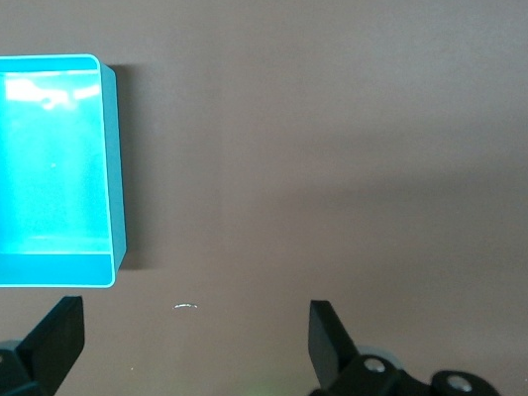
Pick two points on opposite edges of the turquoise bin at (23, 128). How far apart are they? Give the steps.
True span ≈ 32.4 cm
Edges: (15, 57), (29, 285)
Span in the image = √((29 - 15)² + (285 - 57)²) = 228 px
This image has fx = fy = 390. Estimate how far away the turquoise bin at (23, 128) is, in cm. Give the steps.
Depth = focal length × true span / span in the image = 390 × 32.4 / 228 = 55.4 cm
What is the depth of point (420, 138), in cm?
59.9
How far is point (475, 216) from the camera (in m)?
0.62
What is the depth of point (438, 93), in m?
0.59
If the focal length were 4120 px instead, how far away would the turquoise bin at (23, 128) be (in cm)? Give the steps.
Depth = focal length × true span / span in the image = 4120 × 32.4 / 228 = 585.5 cm
